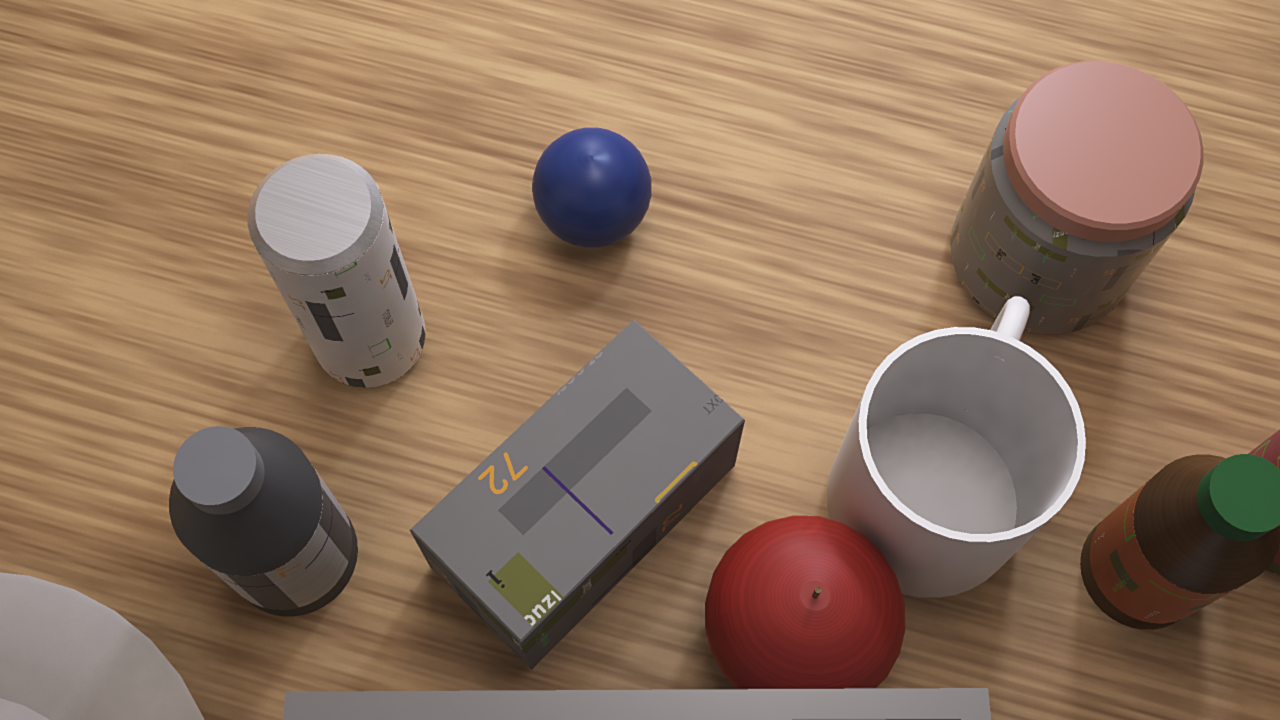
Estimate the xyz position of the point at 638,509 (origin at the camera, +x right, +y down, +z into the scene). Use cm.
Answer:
(-0.1, 6.1, 58.9)

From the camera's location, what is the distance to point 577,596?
0.593 metres

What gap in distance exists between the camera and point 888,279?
701mm

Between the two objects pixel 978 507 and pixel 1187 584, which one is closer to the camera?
pixel 1187 584

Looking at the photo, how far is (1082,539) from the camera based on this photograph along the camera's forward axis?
0.654 meters

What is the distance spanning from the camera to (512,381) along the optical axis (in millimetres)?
680

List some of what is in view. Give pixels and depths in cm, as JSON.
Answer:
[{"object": "ball", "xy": [591, 187], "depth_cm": 65.8}, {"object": "jar", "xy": [1076, 194], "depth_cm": 59.3}]

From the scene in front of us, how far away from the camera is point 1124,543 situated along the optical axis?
591mm

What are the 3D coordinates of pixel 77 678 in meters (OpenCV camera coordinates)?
(-0.241, 0.136, 0.619)

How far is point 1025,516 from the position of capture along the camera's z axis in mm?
632

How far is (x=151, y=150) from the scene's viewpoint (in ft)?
2.376

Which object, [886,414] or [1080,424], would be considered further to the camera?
[886,414]

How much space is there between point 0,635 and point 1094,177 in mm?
503

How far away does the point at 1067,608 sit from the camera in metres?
0.642

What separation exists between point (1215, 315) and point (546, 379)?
322 millimetres

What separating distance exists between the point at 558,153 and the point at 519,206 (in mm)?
56

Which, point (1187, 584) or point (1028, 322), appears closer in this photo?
point (1187, 584)

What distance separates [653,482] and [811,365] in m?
0.127
